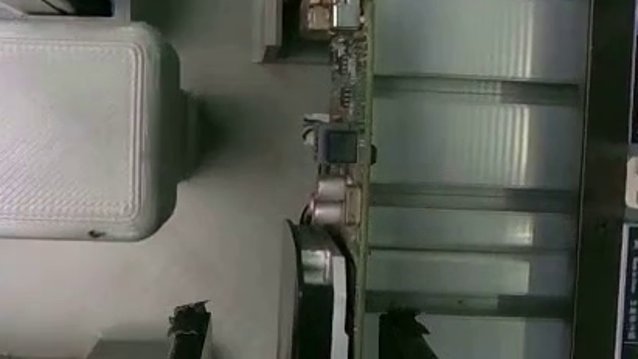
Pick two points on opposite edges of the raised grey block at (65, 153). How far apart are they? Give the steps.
Actual size ≈ 2.8 cm
Opposite edges: (65, 20), (65, 238)
Size in pixels = 238 − 20 = 218 px
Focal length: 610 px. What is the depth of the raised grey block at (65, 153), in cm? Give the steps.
Depth = focal length × actual size / size in pixels = 610 × 2.8 / 218 = 7.8 cm
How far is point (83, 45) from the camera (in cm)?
7.7
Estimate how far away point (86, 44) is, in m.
0.077
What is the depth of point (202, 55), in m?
0.218
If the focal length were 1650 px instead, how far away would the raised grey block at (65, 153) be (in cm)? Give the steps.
Depth = focal length × actual size / size in pixels = 1650 × 2.8 / 218 = 21.2 cm
